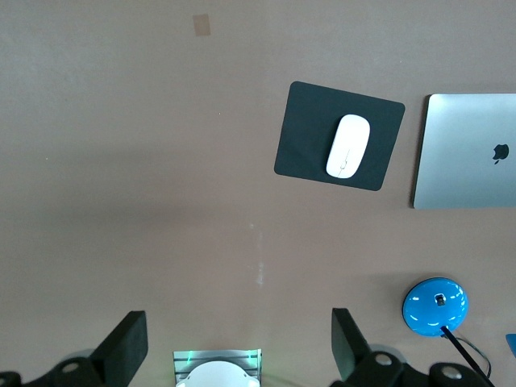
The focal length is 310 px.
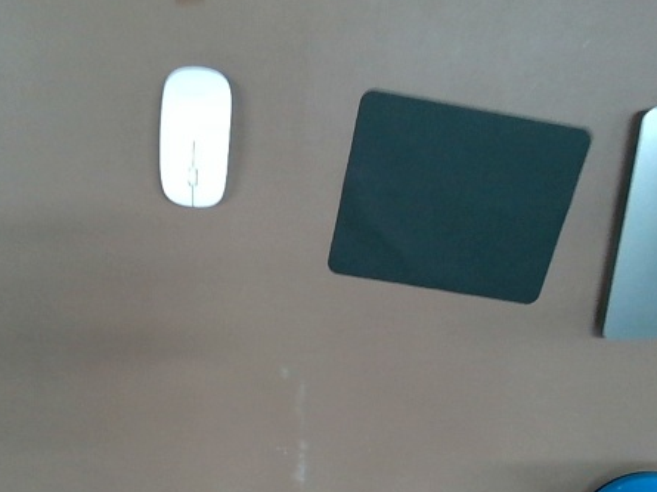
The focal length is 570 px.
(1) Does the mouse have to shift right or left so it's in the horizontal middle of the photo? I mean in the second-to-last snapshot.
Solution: left
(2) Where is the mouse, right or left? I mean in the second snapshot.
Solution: left
